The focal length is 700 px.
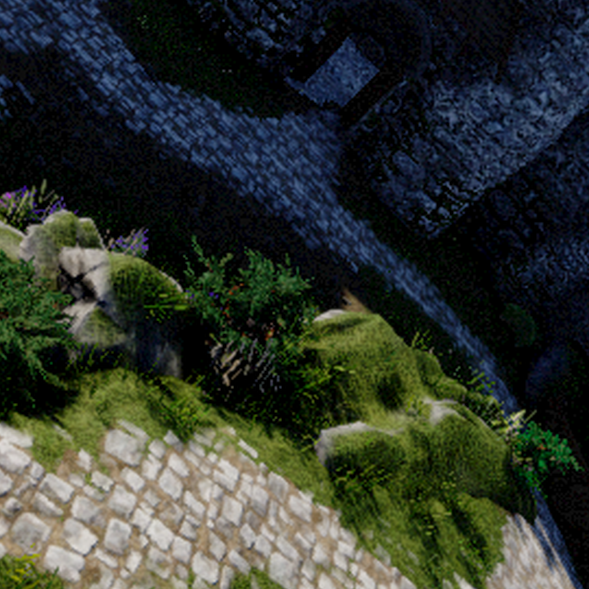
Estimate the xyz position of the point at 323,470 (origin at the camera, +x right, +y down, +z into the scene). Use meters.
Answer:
(0.41, 2.77, 10.84)

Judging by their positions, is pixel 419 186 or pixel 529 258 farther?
pixel 529 258

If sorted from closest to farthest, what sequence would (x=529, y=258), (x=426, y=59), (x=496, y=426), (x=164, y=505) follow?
(x=164, y=505) → (x=496, y=426) → (x=426, y=59) → (x=529, y=258)

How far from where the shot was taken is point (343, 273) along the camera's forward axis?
773 inches

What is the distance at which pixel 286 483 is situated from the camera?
395 inches

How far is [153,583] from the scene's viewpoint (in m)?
7.48

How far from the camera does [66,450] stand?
7.69m

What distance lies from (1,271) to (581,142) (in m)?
22.0

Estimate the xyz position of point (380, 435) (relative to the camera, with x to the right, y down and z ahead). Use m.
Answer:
(1.37, 2.37, 11.65)

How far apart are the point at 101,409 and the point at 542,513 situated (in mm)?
12843

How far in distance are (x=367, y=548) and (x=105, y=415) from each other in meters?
4.65

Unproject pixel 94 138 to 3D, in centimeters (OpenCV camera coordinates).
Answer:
(-447, -340, 1529)

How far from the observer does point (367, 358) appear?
13.2 meters

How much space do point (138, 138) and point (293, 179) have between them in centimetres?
544

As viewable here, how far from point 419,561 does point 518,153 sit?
1556 cm

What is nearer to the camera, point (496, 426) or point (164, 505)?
point (164, 505)

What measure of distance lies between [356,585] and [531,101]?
1684cm

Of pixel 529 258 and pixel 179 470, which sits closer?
pixel 179 470

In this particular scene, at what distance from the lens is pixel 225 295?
10.4 metres

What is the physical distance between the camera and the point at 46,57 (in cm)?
1554

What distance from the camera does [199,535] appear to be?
27.2 ft

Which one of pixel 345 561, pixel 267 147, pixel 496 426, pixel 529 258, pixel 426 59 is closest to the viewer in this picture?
pixel 345 561

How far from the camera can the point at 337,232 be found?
20617 mm
